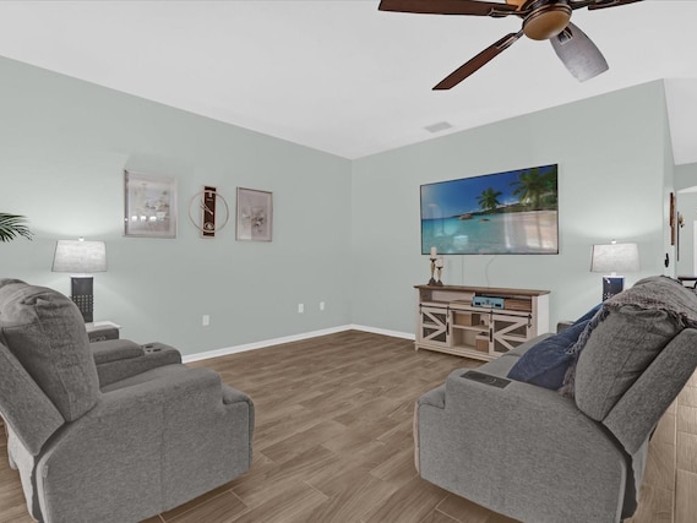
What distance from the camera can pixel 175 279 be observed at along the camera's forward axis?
3932 mm

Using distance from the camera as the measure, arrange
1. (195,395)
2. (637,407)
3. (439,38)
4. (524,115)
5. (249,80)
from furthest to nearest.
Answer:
1. (524,115)
2. (249,80)
3. (439,38)
4. (195,395)
5. (637,407)

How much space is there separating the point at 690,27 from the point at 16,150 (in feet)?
17.1

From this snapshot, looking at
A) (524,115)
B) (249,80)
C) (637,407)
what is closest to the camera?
(637,407)

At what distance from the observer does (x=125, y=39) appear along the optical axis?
9.04 feet

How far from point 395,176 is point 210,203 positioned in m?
2.57

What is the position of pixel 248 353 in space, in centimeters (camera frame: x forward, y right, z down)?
(434, -117, 107)

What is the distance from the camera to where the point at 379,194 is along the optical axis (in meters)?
5.55

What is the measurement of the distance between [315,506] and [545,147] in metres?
3.96

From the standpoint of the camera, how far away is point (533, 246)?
4.01m

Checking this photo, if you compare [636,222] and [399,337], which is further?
[399,337]

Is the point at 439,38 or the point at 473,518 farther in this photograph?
the point at 439,38

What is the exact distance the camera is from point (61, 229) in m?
3.27

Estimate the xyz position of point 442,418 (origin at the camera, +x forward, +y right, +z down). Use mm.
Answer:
(1632, 418, 693)

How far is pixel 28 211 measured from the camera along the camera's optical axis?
311 cm

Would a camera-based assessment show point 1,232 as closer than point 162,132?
Yes

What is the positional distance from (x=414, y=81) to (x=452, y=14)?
1.62 metres

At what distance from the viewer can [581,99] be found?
3719mm

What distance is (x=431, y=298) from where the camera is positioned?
4.64 m

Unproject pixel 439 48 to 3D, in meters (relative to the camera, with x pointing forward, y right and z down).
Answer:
(2.82, 0.69, -1.62)

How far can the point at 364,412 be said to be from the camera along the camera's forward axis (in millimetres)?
2649

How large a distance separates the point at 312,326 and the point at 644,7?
4565mm

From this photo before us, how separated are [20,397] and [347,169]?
5164 millimetres
